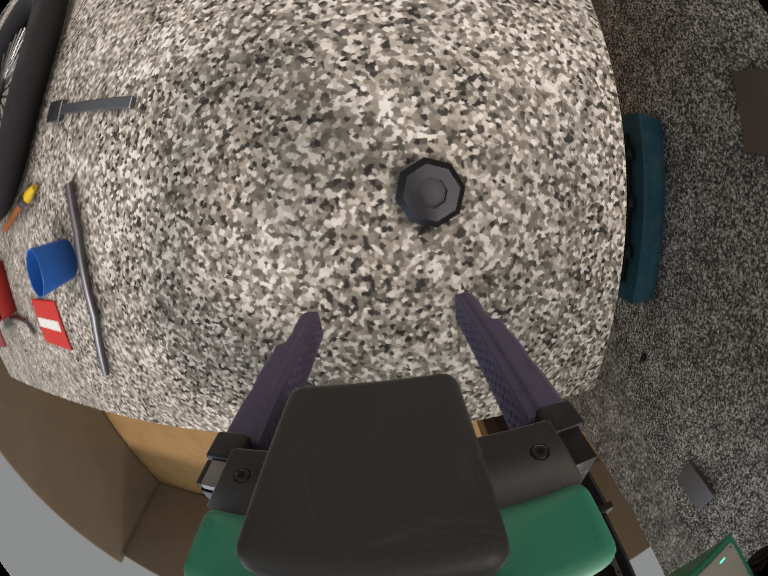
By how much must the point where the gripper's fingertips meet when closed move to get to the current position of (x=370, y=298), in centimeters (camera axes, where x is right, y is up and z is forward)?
(-1.3, 0.8, 5.2)

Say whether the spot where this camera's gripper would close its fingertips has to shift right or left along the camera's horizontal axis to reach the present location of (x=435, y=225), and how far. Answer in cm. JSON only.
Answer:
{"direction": "right", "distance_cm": 3.3}

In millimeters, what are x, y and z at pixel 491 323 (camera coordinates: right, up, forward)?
(49, -16, 123)

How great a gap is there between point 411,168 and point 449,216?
42 millimetres

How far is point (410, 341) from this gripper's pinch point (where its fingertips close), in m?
0.075

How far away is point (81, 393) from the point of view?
28.6cm

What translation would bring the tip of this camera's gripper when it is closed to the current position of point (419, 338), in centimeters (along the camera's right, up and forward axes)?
(2.7, -2.6, 6.5)

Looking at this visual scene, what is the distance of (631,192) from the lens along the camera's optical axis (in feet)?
1.895

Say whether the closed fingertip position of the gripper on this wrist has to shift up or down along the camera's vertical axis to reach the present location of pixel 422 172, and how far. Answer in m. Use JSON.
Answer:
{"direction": "up", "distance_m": 0.092}

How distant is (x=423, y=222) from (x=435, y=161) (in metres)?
0.043

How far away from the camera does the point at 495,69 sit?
0.513 feet

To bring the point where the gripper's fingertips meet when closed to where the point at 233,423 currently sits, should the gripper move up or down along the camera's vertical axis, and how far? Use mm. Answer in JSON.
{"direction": "down", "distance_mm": 30}

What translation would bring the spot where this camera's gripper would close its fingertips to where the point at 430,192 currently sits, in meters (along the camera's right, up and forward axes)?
(0.029, 0.081, 0.016)

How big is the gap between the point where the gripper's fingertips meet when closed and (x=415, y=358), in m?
0.089

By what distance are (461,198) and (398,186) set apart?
0.145 feet

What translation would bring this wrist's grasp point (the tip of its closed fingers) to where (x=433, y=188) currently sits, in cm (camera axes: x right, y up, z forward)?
(3.1, 8.4, 1.5)

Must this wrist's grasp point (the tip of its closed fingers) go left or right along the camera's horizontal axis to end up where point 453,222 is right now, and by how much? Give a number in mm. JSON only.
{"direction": "right", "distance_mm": 49}

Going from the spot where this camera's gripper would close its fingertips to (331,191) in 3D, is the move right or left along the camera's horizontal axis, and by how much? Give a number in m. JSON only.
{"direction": "left", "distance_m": 0.039}

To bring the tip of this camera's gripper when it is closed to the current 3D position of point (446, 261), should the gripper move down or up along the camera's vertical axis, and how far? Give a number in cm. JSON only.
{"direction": "up", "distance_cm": 3.6}

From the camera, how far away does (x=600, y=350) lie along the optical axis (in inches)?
9.65
